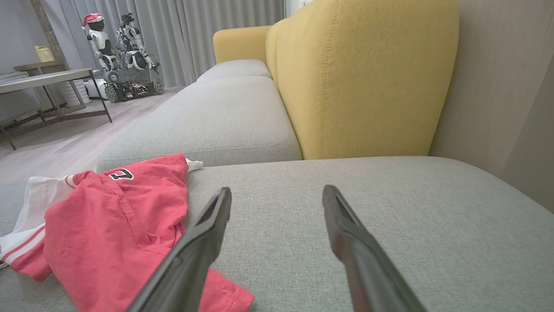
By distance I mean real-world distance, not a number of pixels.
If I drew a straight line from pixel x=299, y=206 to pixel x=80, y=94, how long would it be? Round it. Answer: 3.5 m
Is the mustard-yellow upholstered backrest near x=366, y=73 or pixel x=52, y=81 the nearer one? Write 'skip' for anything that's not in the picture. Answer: the mustard-yellow upholstered backrest near x=366, y=73
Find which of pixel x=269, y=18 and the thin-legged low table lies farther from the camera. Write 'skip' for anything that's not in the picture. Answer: pixel x=269, y=18
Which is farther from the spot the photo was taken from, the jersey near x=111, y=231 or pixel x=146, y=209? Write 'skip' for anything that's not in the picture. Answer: pixel x=146, y=209
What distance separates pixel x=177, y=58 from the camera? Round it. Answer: 3.4 m
